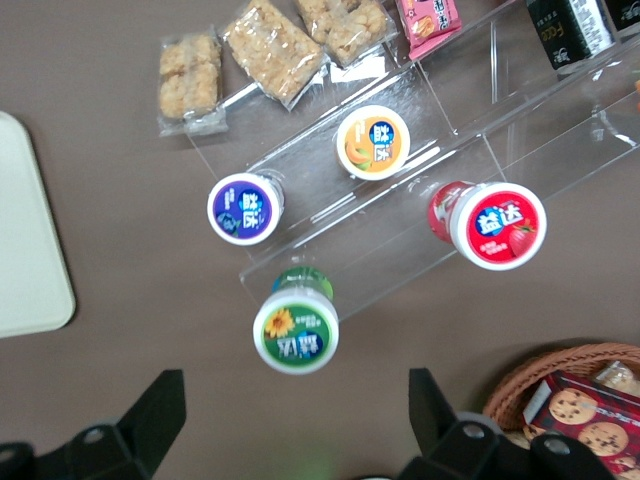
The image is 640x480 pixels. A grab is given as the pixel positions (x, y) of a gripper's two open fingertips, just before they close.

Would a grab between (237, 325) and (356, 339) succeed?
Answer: Yes

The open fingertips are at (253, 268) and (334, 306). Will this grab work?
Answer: No

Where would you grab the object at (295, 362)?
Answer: [[246, 307], [351, 325]]

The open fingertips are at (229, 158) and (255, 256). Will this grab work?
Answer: No

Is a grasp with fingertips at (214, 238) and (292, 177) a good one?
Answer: Yes

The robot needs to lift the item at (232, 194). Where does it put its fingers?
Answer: [[202, 211], [298, 212]]

